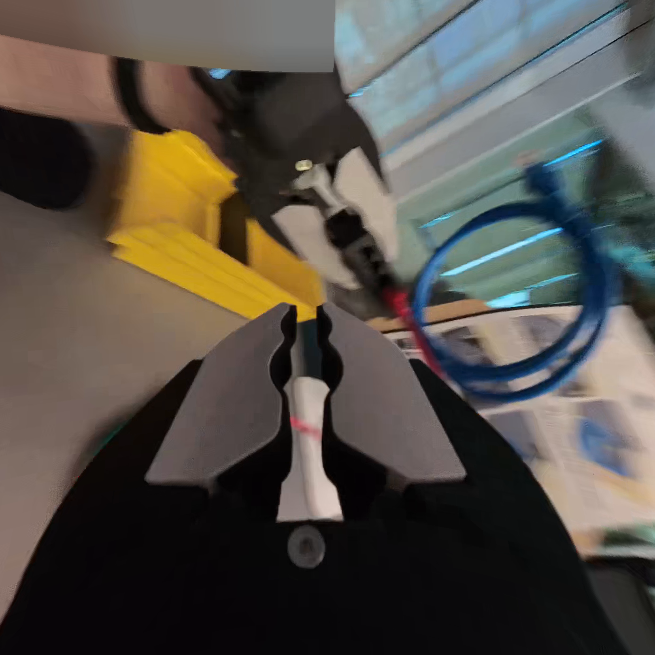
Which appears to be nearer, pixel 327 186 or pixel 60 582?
pixel 60 582

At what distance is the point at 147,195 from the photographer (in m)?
0.410

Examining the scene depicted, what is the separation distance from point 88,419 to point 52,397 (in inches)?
1.34

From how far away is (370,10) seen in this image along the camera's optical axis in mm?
2286

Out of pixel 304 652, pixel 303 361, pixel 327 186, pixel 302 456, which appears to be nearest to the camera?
pixel 304 652

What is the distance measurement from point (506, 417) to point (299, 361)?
336 mm

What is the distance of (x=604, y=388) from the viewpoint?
1.523ft

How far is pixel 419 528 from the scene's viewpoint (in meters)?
0.054

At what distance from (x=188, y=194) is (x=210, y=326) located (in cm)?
21.7

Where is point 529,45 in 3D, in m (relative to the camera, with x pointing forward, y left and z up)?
(2.690, -1.638, 2.316)

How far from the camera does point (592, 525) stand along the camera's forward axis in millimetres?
386

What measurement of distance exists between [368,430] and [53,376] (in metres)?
0.302

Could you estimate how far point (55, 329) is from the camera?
269mm

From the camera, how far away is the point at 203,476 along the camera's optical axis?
6.3 cm

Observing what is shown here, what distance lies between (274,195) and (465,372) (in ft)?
0.535

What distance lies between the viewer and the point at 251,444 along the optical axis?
70 millimetres

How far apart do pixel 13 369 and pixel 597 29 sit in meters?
4.101

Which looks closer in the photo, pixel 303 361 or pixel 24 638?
pixel 24 638

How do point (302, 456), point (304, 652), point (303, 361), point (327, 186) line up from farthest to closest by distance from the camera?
point (303, 361) → point (302, 456) → point (327, 186) → point (304, 652)

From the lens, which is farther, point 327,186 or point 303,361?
point 303,361

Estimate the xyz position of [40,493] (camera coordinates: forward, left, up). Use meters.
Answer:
(0.225, 0.214, -0.123)

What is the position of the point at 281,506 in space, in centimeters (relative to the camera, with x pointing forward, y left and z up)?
(43.0, 6.5, -24.2)

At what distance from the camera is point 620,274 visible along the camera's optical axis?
14.502 feet
